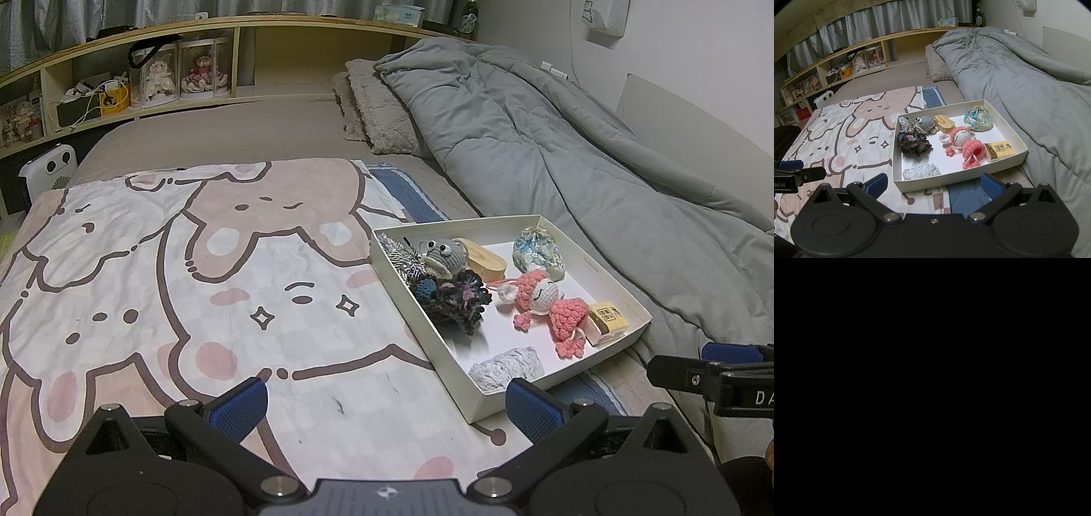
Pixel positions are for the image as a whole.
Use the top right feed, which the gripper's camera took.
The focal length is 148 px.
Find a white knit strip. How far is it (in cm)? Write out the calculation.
Location: (922, 171)
Edges: (902, 175), (938, 168)
Apparent size = sqrt((938 - 902)**2 + (175 - 168)**2) = 37 px
True size ~ 7.8 cm
Distance = focal length * true size / apparent size = 148 * 7.8 / 37 = 31.2 cm
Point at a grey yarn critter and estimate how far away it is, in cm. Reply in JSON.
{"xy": [926, 123], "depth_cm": 43.4}
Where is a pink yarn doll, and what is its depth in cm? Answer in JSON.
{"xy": [964, 143], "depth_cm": 36.6}
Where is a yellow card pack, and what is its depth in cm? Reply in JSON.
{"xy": [1002, 150], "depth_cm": 33.7}
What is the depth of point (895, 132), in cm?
41.5
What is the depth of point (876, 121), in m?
0.554
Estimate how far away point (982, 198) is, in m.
0.284
